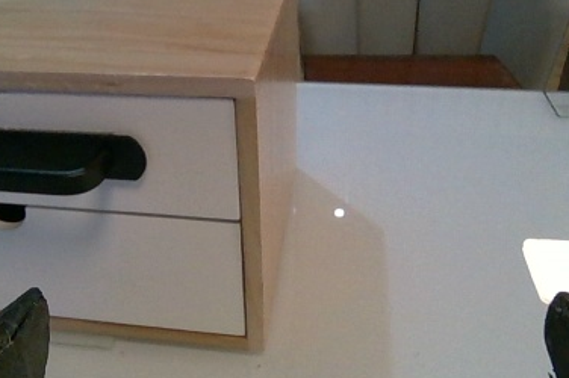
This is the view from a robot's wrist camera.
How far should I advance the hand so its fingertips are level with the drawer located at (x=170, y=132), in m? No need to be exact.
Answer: Moving straight along its axis, the tool tip reaches the level of the drawer located at (x=170, y=132) after 0.23 m.
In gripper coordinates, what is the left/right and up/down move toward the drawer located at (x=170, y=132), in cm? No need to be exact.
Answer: To center the drawer located at (x=170, y=132) on the tool axis, the gripper moves 5 cm to the left and 8 cm down.
